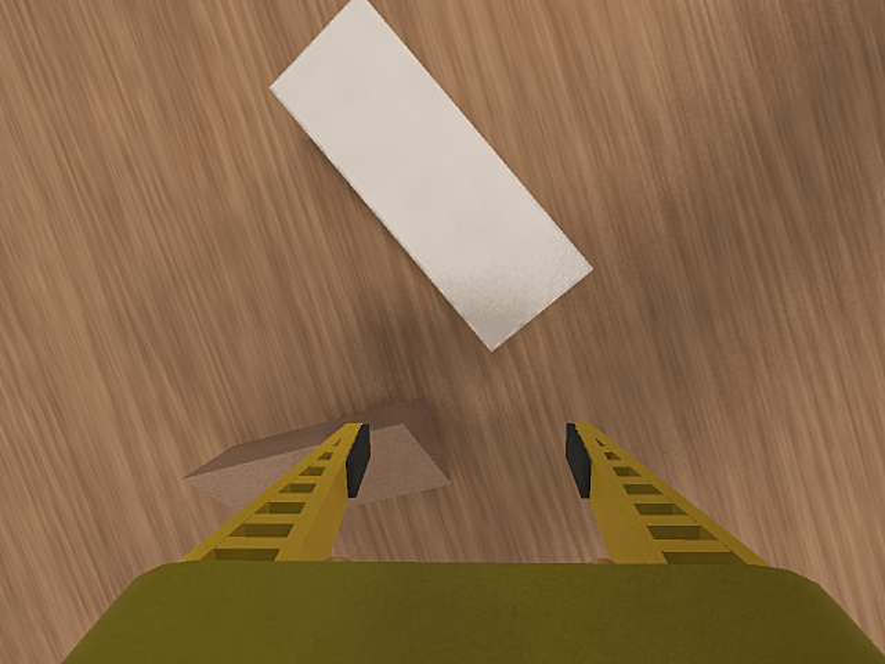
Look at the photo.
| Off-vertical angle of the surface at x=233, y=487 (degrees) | 46 |
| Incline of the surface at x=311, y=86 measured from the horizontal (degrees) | 0 |
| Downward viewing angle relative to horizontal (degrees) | 77 |
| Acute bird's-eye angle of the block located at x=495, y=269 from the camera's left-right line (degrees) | 49 |
